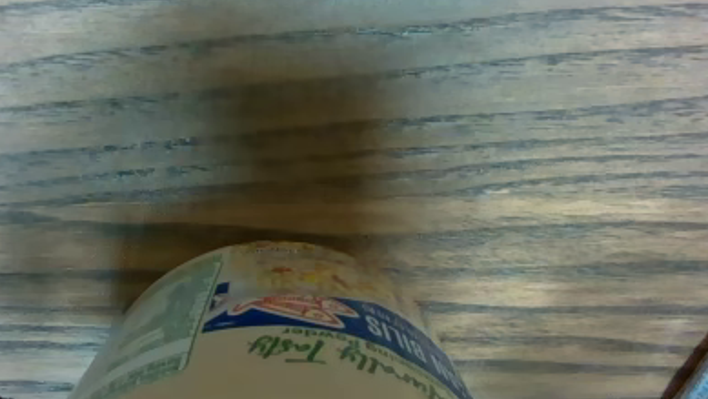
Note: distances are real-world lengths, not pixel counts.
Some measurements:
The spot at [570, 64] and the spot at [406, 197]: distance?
About 4 centimeters.
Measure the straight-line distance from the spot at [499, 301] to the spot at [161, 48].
Straight line: 8 centimeters.
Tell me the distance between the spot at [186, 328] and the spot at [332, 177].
Close to 4 centimeters.
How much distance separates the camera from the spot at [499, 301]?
The camera is 12 centimeters from the spot at [499, 301].
